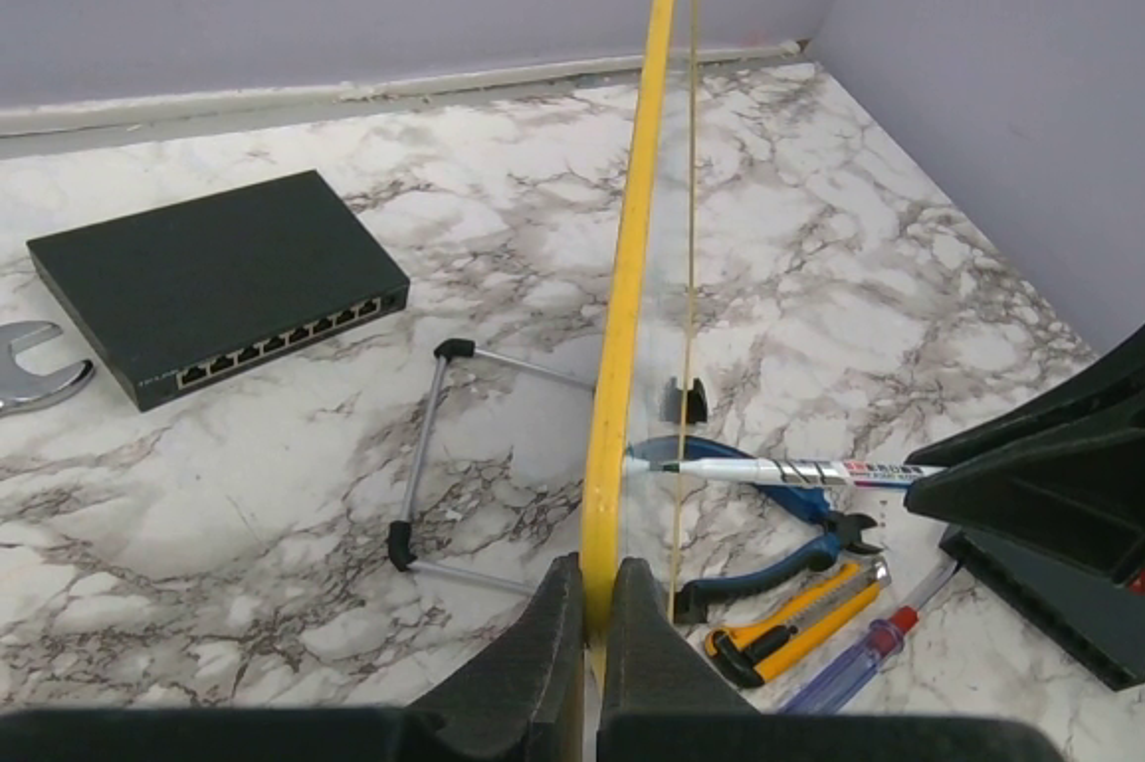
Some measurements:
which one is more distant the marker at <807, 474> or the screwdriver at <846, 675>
The screwdriver lies farther out.
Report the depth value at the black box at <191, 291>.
It's 15.9 inches away.
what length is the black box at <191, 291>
Looks like 6.3 inches.
